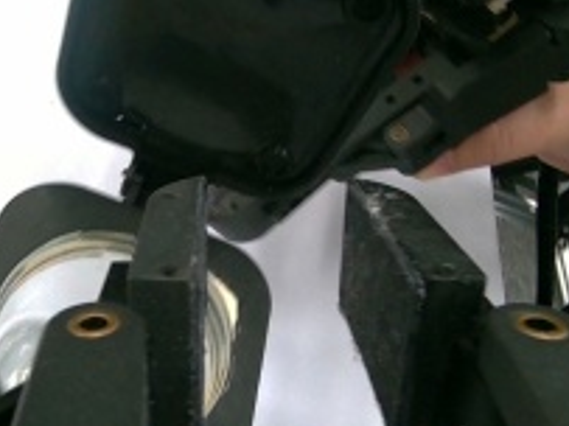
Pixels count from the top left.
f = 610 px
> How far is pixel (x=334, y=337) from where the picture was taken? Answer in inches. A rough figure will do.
Estimated at 10 in.
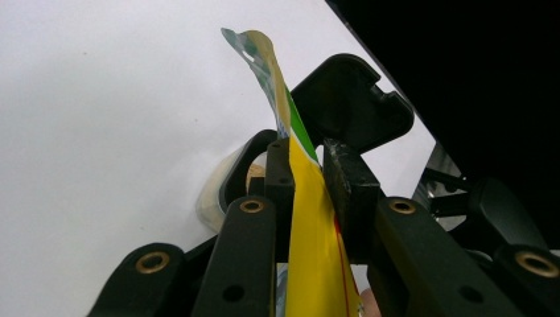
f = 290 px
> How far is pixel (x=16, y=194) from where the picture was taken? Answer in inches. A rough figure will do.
Estimated at 8 in.
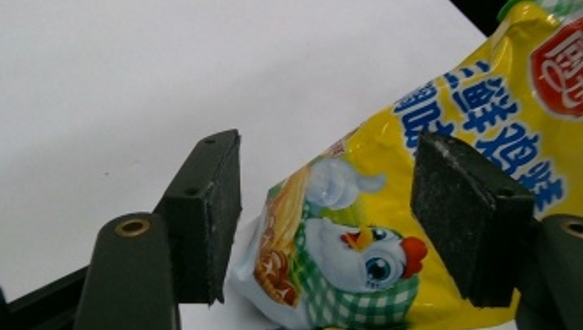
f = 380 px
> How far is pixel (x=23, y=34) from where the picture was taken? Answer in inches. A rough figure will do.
Estimated at 9 in.
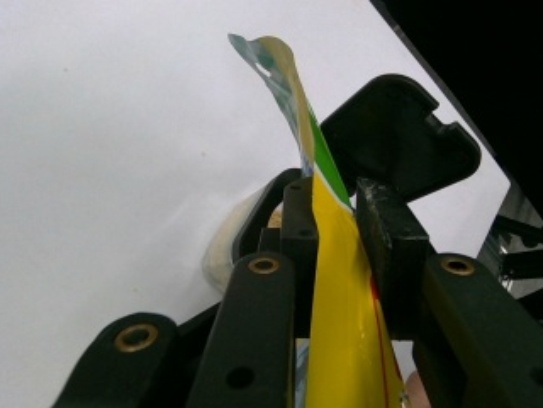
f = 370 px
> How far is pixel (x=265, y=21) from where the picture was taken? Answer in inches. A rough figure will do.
Estimated at 13 in.
